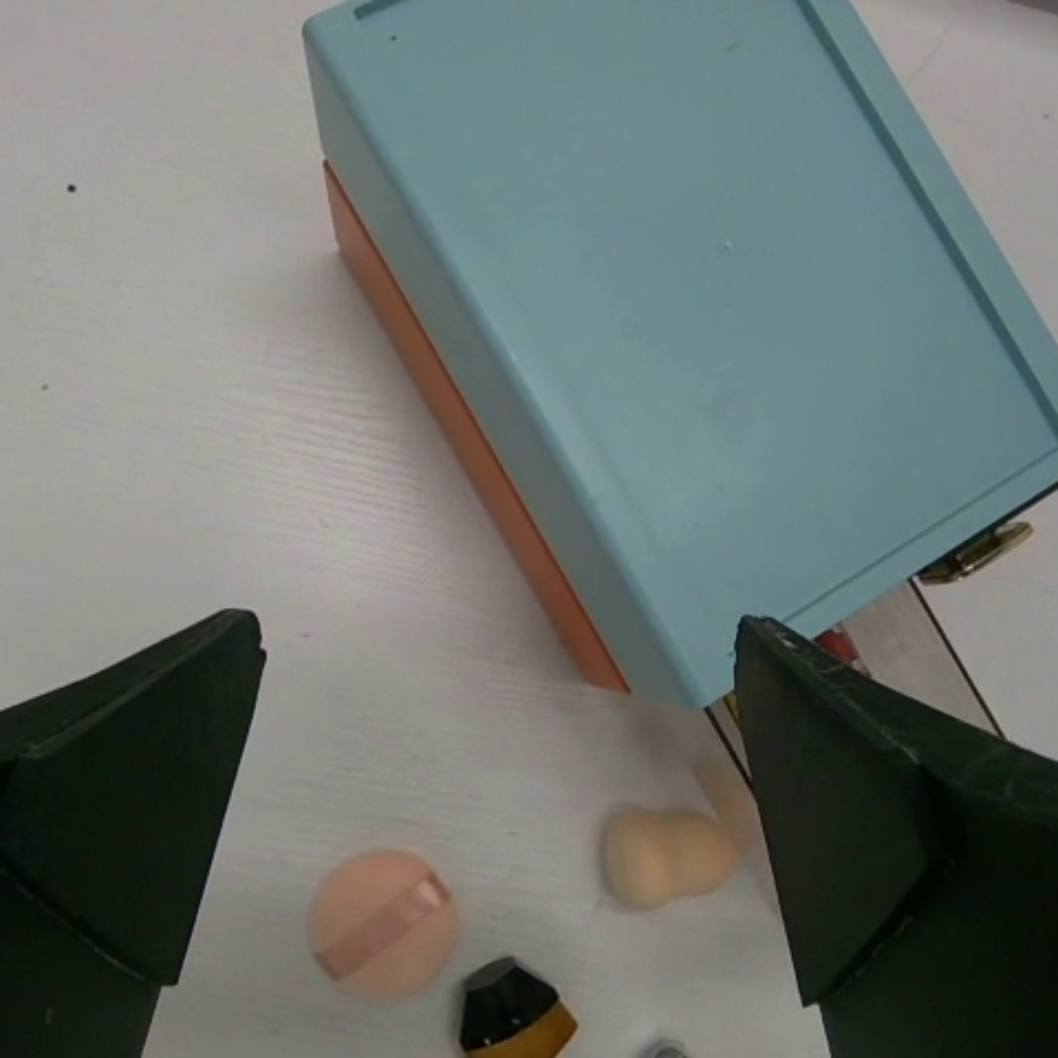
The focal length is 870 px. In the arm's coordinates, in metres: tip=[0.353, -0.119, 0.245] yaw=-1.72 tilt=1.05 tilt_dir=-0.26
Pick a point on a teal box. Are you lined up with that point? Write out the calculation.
Teal box: pixel (748, 353)
Going straight down, the gripper lands at: (417, 659)
Offset right in the picture ≈ 0.087 m
Offset up in the picture ≈ 0.088 m
Picture right, in the arm's axes = (cos(yaw), sin(yaw)) = (cos(-1.72), sin(-1.72)) = (-0.149, -0.989)
Picture up, in the arm's axes = (-sin(yaw), cos(yaw)) = (0.989, -0.149)
Move = offset right × picture right + offset up × picture up = 0.087 × (-0.149, -0.989) + 0.088 × (0.989, -0.149) = (0.074, -0.099) m
Goal = tip + move = (0.353, -0.119) + (0.074, -0.099) = (0.427, -0.218) m
Distance to move = √(0.074² + (-0.099)²) = 0.124 m
Lined up (within 0.02 m)? 0.124 ≥ 0.02, so no
